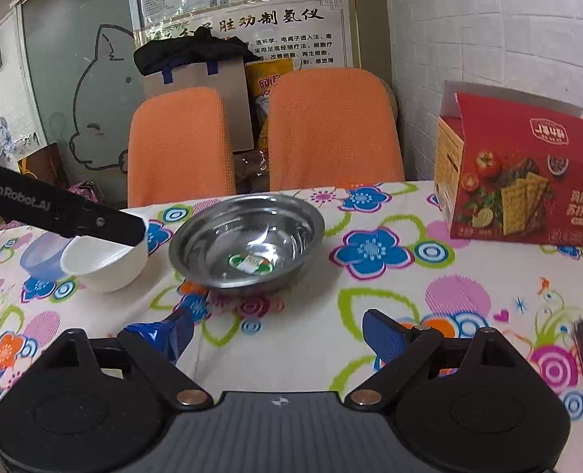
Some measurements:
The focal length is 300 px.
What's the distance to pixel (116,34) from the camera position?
Close to 0.983 meters.
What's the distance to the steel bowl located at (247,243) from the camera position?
Close to 0.311 meters.
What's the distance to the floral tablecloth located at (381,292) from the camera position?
Close to 0.248 meters.
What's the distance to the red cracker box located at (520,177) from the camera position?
Close to 0.233 meters.
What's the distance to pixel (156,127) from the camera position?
Close to 0.783 meters.
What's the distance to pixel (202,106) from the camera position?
Close to 0.751 meters.
